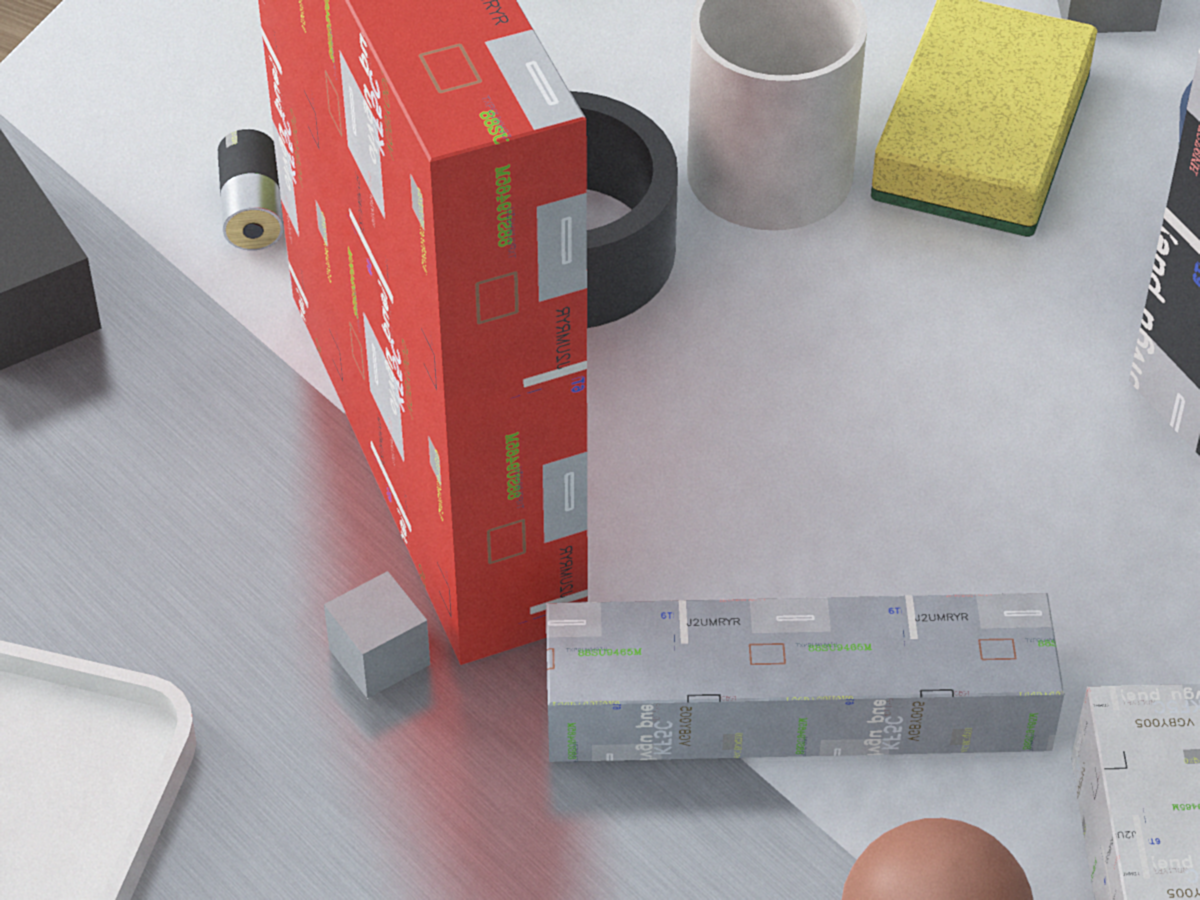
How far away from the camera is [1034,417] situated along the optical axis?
1.165 metres

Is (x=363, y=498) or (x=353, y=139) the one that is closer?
(x=353, y=139)

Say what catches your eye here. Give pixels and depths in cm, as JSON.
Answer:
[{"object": "battery", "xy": [249, 190], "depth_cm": 121.4}, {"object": "box", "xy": [446, 285], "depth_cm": 92.5}]

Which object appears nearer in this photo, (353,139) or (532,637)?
(353,139)

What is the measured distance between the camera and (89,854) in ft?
3.359

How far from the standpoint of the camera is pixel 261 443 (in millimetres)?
1155

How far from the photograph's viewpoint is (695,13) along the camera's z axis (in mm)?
1196

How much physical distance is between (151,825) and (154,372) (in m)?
0.232

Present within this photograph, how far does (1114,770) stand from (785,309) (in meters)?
0.289

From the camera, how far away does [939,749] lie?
41.48 inches

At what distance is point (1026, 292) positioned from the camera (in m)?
1.211

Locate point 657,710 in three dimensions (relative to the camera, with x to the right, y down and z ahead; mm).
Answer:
(21, 95, 1030)

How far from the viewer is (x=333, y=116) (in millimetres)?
1007

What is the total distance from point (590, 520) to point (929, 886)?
0.813 feet

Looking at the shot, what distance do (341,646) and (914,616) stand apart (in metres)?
0.215

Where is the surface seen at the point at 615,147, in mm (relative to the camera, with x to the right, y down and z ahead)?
(7, -131, 1224)

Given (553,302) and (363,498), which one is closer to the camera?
(553,302)

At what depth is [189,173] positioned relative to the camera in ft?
4.128
